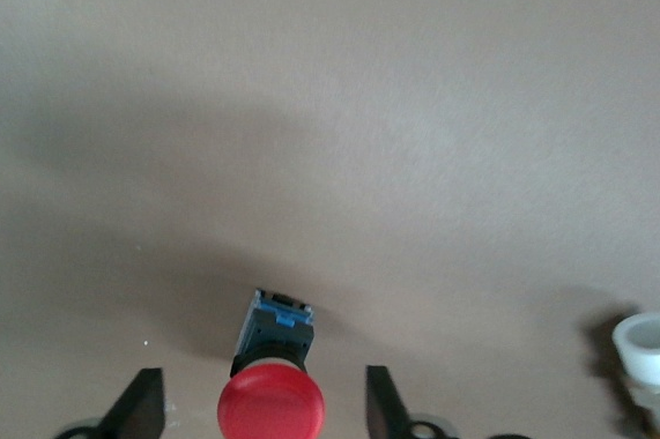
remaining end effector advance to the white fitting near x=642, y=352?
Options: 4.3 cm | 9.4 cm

4.3 cm

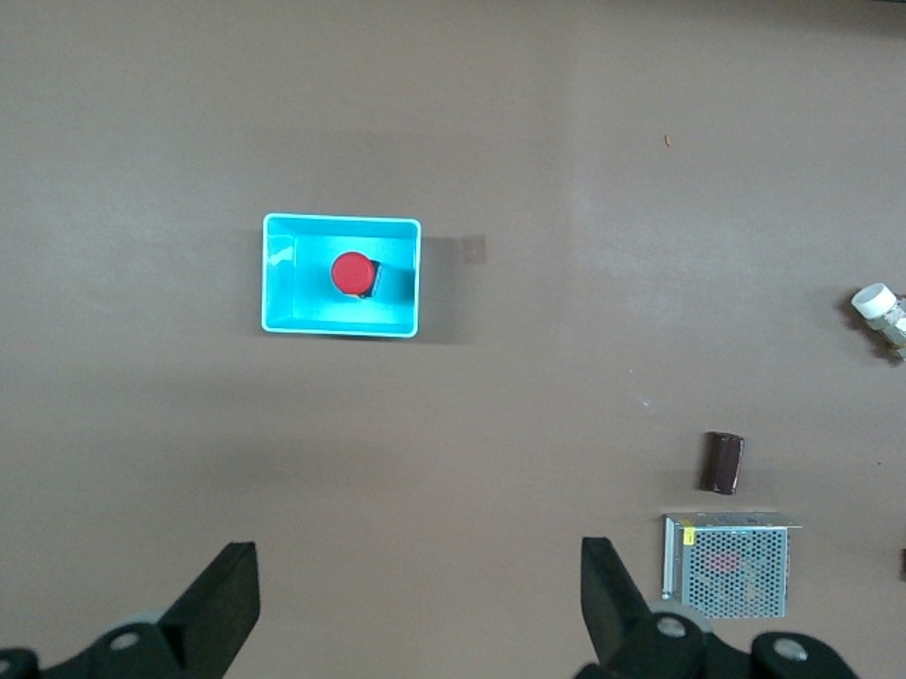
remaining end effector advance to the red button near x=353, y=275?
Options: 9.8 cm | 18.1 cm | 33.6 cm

33.6 cm

